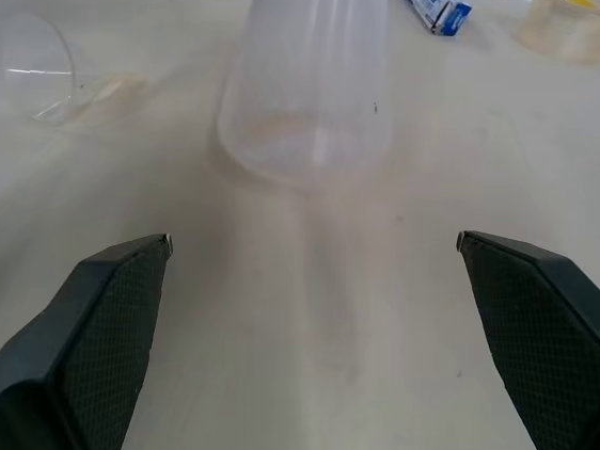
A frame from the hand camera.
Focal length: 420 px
(1) Does point x=29, y=238 or point x=495, y=300 sit farther from the camera?
Solution: point x=29, y=238
(2) What distance is point x=288, y=422 from the camera at? Report lengths in millimeters. Digits only.
Solution: 142
(3) What's the depth to point x=574, y=303? Report lengths in millimeters. Digits only.
Solution: 66
(4) quick check: point x=52, y=218 or point x=570, y=320 closer to cam?
Solution: point x=570, y=320
